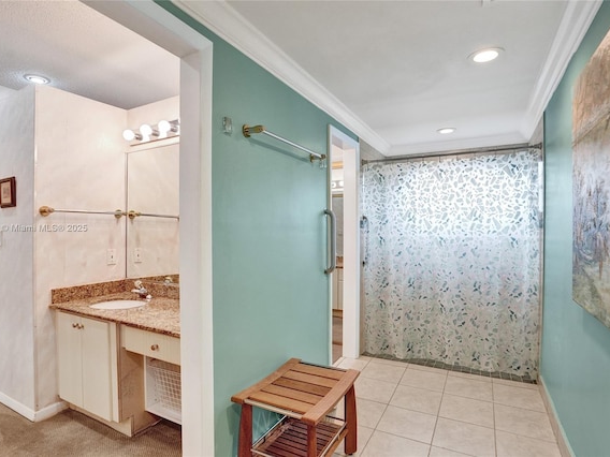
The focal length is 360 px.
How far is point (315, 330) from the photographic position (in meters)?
2.50

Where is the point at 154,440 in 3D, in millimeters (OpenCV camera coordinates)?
(-934, 1310, 2165)

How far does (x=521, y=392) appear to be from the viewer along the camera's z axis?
2.88m

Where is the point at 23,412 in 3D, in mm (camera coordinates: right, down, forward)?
(-1943, 1268, 2382)

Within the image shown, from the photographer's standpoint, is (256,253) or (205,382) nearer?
(205,382)

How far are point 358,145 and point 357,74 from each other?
1.15m

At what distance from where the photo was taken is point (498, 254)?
3.18 m

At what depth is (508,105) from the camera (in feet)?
8.97

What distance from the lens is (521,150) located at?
10.1 ft

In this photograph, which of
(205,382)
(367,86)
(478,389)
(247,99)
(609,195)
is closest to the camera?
(609,195)

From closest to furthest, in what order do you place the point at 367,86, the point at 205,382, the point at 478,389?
the point at 205,382 → the point at 367,86 → the point at 478,389

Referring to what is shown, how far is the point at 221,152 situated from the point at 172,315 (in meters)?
1.11

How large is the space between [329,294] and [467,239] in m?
1.48

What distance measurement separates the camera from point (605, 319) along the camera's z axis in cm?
125

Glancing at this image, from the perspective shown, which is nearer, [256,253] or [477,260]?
[256,253]

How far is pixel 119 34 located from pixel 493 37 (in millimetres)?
2091

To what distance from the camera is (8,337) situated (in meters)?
2.51

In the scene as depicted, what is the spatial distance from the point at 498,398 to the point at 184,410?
95.0 inches

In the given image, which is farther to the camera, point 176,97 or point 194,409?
point 176,97

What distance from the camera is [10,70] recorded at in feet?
8.61

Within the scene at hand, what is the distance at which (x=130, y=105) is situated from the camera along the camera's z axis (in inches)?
128

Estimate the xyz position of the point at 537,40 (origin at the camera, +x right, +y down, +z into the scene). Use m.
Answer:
(1.16, -0.94, 1.82)

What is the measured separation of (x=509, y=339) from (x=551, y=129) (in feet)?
5.92
